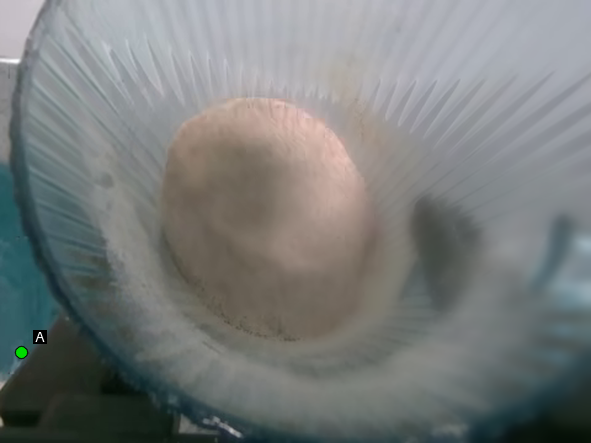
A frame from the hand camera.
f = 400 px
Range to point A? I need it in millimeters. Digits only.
236
